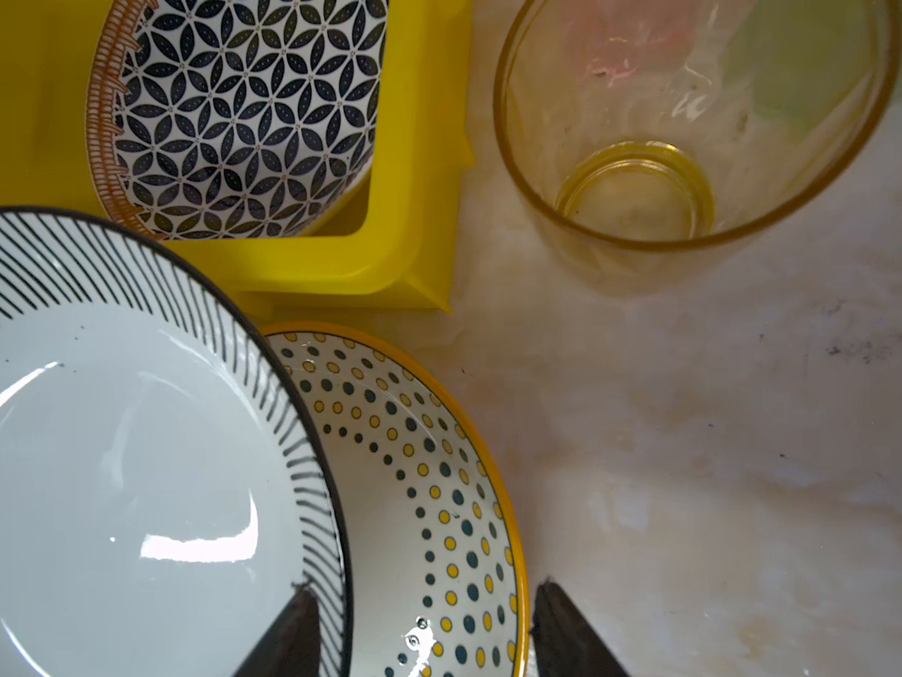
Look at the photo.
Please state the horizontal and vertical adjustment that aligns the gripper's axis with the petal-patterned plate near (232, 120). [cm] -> left 10.9 cm, up 9.3 cm
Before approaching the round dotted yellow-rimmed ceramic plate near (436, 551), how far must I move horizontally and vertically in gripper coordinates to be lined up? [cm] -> right 0.7 cm, down 7.2 cm
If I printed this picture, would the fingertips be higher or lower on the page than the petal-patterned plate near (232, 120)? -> lower
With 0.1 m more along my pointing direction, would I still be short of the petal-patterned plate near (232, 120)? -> yes
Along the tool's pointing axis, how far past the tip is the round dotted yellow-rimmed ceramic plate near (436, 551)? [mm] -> 77 mm
